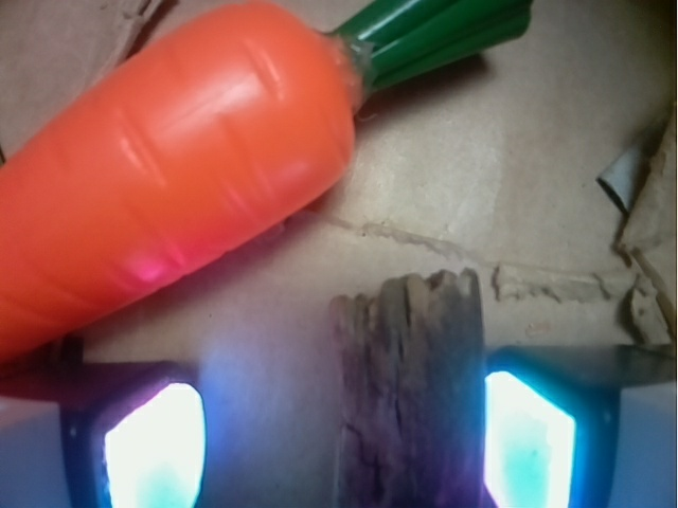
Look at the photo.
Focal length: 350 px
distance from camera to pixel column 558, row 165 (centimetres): 7.1
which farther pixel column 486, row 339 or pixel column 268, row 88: pixel column 486, row 339
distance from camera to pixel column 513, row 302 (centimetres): 6.8
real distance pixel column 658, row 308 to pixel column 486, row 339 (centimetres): 4.1
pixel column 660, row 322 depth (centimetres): 6.9
